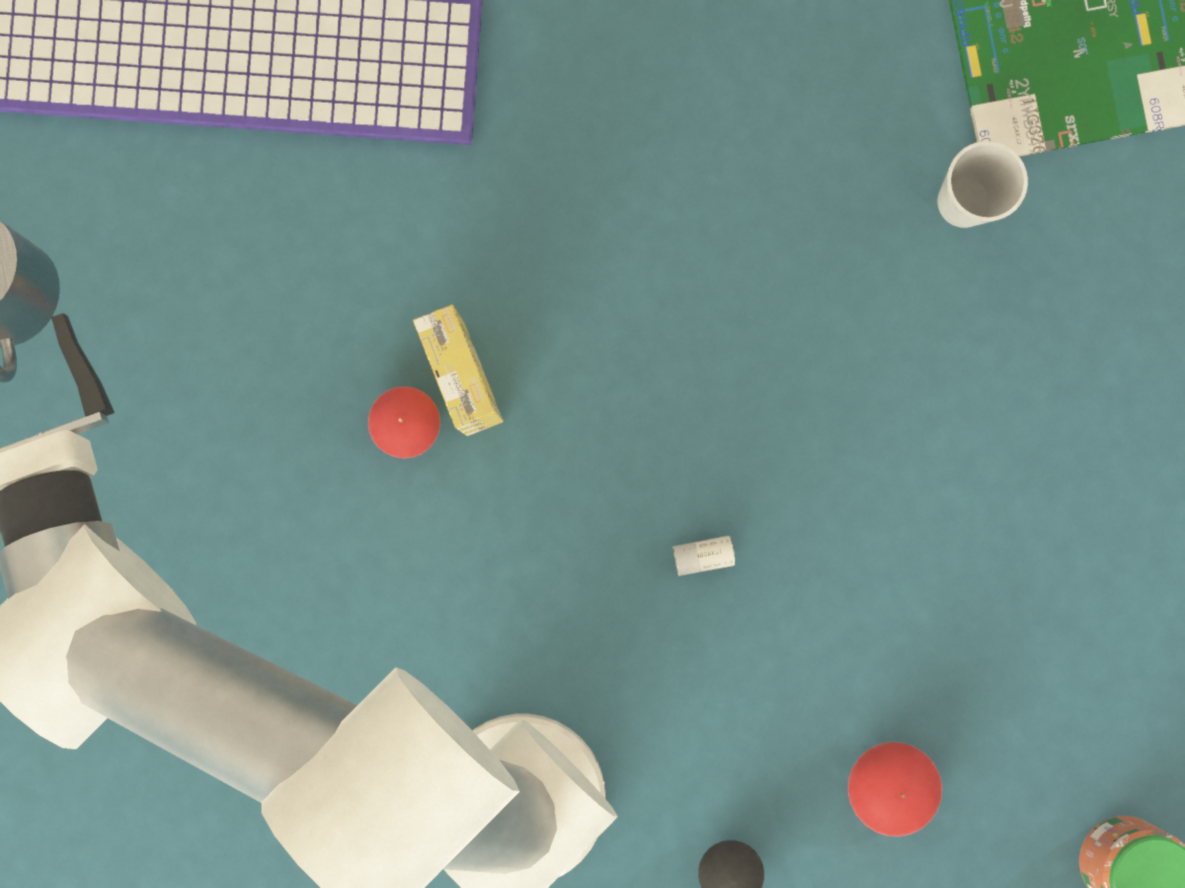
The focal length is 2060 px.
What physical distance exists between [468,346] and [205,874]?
53.0 centimetres

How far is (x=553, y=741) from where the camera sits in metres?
1.752

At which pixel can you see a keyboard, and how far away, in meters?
(249, 64), 1.795 meters

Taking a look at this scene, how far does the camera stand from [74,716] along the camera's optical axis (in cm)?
142.1

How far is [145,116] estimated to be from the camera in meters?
1.793

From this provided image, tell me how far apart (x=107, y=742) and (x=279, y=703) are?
536 mm

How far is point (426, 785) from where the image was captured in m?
1.236

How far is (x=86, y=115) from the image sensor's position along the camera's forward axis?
1796 mm

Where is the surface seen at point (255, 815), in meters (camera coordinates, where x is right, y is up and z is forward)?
(-0.293, -0.323, 1.784)

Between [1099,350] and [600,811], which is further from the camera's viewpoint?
[1099,350]

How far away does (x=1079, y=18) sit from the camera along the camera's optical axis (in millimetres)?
1802

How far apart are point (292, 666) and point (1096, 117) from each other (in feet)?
2.790

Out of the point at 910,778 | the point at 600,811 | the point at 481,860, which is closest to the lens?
the point at 481,860

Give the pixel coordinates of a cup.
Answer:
[983, 185]

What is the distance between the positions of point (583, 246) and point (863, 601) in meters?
0.396

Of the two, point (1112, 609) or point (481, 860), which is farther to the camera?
point (1112, 609)

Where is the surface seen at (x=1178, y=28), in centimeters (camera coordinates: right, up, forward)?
(51.4, 36.5, 180.2)

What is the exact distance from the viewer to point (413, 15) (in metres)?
1.794

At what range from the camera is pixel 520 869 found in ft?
5.198
